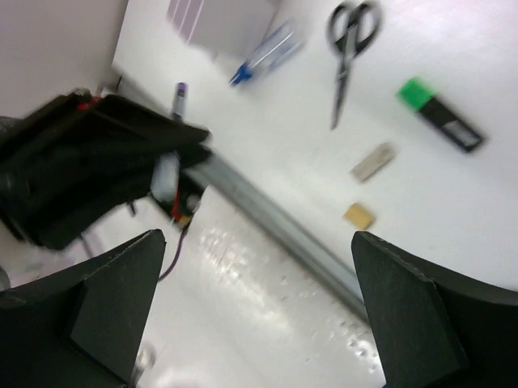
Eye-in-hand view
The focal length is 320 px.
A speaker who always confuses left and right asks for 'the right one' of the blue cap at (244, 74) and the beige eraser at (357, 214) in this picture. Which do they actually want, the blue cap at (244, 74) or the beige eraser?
the blue cap
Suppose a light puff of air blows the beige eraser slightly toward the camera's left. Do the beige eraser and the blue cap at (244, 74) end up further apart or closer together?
closer together
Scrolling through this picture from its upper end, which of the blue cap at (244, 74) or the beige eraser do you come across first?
the blue cap
